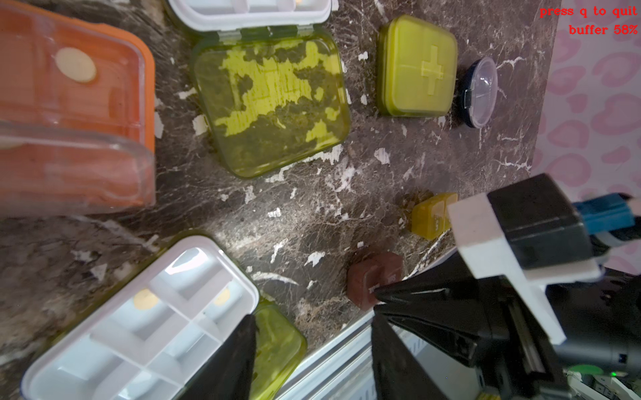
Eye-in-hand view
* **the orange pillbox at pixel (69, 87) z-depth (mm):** 87
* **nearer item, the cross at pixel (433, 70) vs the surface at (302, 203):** surface at (302, 203)
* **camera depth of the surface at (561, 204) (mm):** 91
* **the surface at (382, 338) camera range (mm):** 81
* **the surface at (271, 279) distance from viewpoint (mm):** 171
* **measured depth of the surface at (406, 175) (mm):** 244
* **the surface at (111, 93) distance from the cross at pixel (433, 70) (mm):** 230
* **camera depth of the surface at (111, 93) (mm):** 93
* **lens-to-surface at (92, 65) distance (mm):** 89
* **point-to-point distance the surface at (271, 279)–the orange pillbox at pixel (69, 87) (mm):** 144
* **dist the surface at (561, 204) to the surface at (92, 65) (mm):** 196
